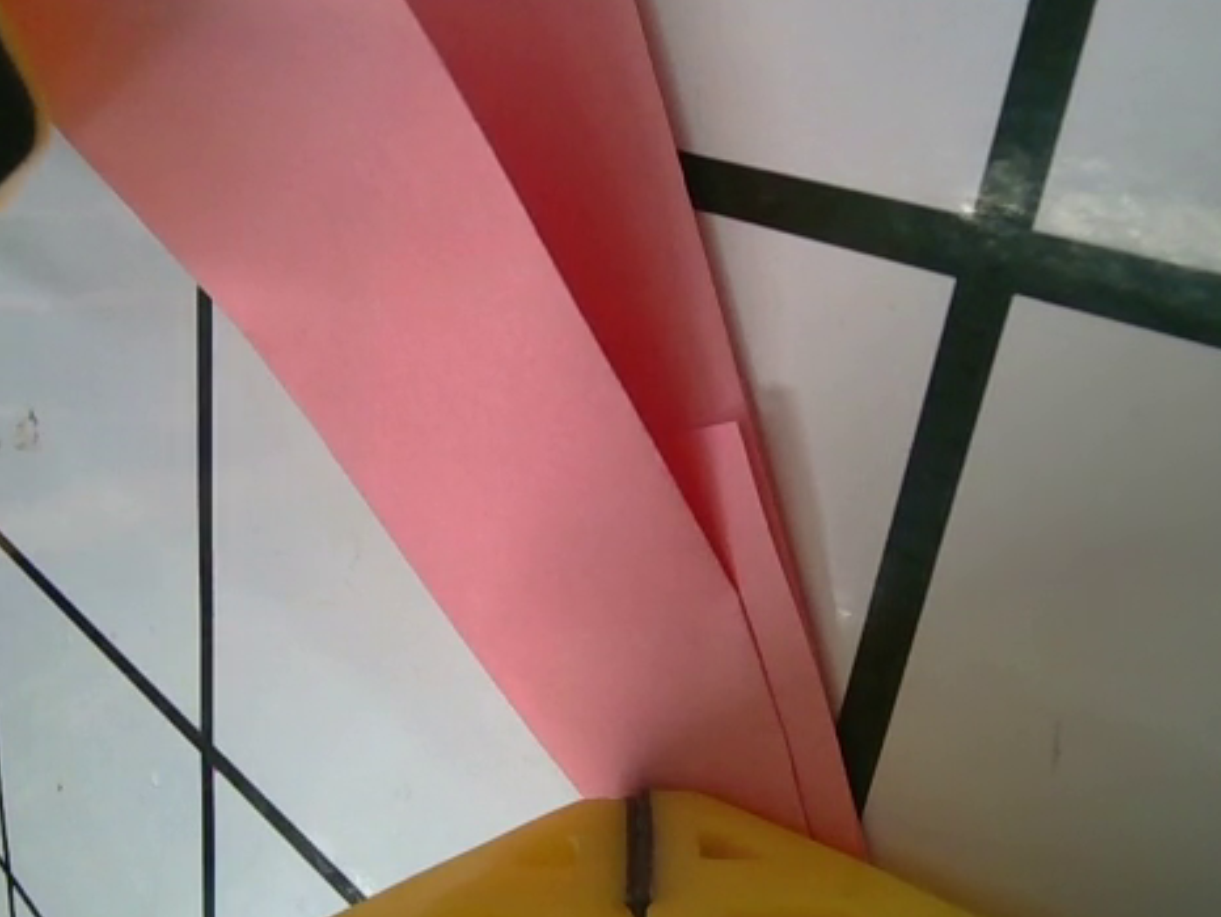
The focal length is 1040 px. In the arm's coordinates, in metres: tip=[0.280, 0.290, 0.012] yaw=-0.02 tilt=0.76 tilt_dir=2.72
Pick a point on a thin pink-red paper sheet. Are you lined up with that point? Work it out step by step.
Thin pink-red paper sheet: pixel (496, 334)
Going straight down, the gripper lands at: (670, 839)
Error right in the picture: about -0.010 m
Error up in the picture: about 0.047 m
Picture right, in the arm's axes = (cos(yaw), sin(yaw)) = (cos(-0.02), sin(-0.02)) = (1.000, -0.020)
Picture up, in the arm's axes = (-sin(yaw), cos(yaw)) = (0.020, 1.000)
Move = error right * picture right + error up * picture up = -0.010 * (1.000, -0.020) + 0.047 * (0.020, 1.000) = (-0.009, 0.047) m
Target = tip + move = (0.280, 0.290) + (-0.009, 0.047) = (0.271, 0.337) m
Distance to move = sqrt((-0.009)^2 + 0.047^2) = 0.048 m
Lined up (within 0.02 m)? 0.048 >= 0.02, so no
